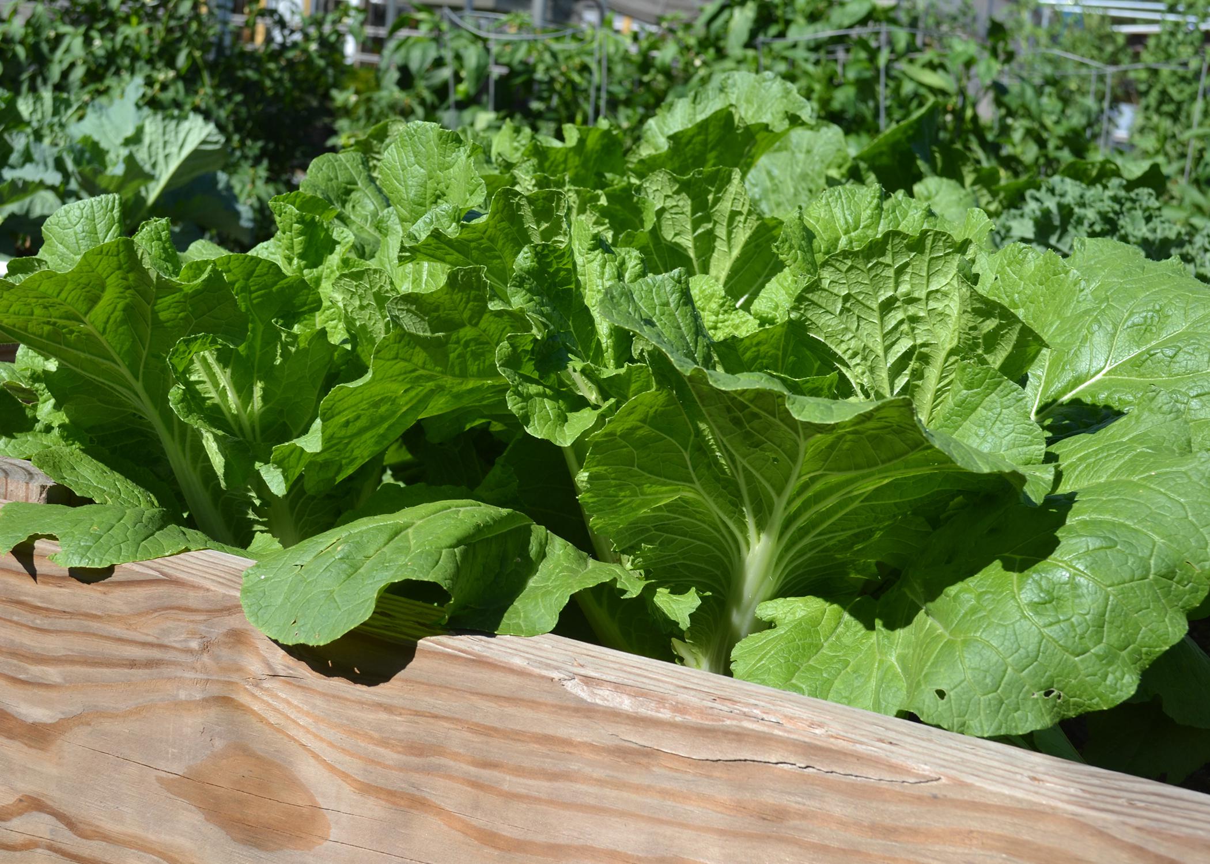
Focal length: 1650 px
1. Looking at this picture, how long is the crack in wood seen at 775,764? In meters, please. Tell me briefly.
0.143 m.
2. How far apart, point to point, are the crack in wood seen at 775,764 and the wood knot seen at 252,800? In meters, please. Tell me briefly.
About 0.275 m.
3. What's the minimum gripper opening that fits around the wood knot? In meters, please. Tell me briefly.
About 0.044 m across.
